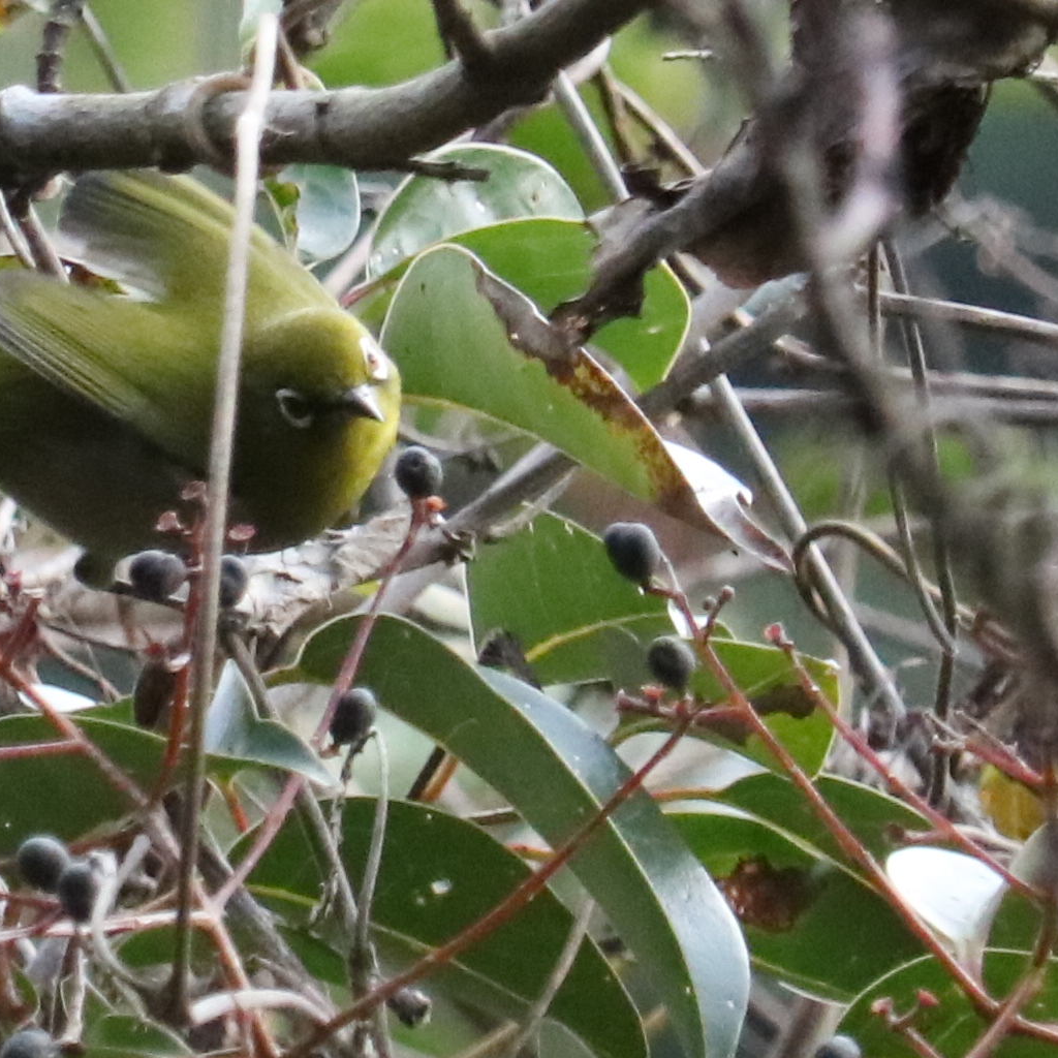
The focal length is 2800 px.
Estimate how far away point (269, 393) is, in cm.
63.0
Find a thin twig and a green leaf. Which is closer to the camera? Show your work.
Thin twig: at (220, 491), depth ~ 38.1 cm
Green leaf: at (75, 776), depth ~ 45.1 cm
Comparison: 38.1 < 45.1
Closer: thin twig
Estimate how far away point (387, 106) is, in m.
0.422
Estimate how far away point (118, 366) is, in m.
0.602
